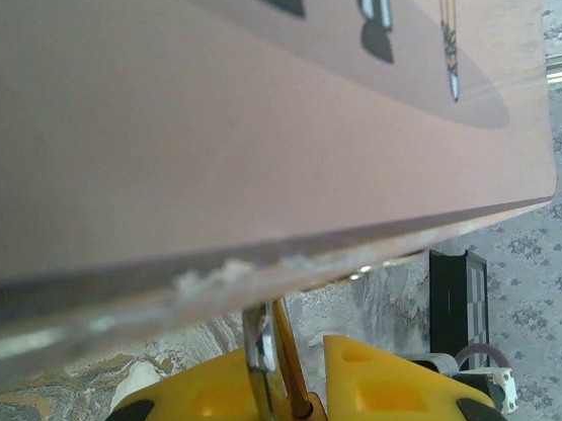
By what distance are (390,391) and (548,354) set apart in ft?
2.251

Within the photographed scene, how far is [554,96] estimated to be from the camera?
65.8 cm

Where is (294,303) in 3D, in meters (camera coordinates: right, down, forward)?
(0.007, 0.048, 0.207)

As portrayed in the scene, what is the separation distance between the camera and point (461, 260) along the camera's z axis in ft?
1.429

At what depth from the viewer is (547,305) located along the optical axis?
2.001ft

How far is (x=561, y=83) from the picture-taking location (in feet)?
2.122

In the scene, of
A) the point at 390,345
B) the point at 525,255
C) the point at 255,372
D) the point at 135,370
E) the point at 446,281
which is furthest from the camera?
the point at 525,255

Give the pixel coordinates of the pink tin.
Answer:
(222, 124)

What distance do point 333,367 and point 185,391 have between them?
2.6cm

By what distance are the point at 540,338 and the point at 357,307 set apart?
0.503 meters

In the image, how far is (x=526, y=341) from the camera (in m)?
0.615

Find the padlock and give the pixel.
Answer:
(311, 419)

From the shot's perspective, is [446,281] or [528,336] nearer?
[446,281]

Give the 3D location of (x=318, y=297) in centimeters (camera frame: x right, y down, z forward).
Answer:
(2.2, 5.0, 22.9)

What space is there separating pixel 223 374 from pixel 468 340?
0.420 m

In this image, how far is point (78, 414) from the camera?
0.363 ft

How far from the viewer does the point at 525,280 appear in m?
0.633

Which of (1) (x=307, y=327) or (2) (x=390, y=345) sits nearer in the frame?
(1) (x=307, y=327)

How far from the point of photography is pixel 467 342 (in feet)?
1.368
